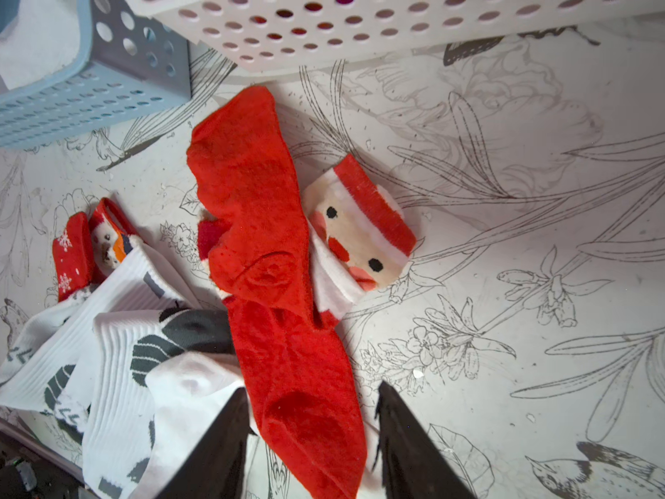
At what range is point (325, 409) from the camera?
19.4cm

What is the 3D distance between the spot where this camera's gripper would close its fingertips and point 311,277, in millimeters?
82

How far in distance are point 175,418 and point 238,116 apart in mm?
233

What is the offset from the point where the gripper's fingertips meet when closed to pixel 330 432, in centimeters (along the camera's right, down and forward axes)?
(0.4, 6.5, 9.3)

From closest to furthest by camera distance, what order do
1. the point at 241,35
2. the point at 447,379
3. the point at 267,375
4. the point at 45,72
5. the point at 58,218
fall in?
the point at 241,35
the point at 447,379
the point at 267,375
the point at 45,72
the point at 58,218

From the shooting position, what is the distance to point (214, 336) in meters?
0.213

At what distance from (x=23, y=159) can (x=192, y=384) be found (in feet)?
1.133

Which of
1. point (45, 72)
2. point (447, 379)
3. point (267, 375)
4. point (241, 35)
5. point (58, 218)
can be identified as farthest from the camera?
point (58, 218)

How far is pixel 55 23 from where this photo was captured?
0.207m

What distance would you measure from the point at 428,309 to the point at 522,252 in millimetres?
58

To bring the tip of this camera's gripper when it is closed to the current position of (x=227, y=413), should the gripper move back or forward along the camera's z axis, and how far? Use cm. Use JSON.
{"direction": "back", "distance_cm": 1.7}

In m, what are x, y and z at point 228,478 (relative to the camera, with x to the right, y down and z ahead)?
(-0.028, 0.057, 0.074)

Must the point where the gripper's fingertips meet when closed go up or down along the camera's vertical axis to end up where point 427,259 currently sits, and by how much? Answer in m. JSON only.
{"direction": "up", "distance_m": 0.044}

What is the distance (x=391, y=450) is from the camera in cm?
8.3

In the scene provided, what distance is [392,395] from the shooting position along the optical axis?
9.0 cm

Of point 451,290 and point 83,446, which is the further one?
point 83,446

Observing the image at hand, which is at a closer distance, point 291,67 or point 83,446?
point 291,67

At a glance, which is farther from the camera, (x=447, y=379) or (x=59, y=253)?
(x=59, y=253)

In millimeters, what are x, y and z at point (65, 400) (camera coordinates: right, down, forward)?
(-241, 127, 237)

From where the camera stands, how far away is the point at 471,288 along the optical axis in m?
0.169

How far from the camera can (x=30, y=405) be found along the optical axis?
24.8cm

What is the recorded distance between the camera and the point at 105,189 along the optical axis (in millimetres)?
264

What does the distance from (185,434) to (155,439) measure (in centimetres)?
3.1

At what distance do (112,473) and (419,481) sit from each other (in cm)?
32.6

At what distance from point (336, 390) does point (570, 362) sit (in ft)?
0.431

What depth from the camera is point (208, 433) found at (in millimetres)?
72

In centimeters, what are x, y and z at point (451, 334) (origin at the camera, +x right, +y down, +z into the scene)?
(7.1, 4.7, 17.5)
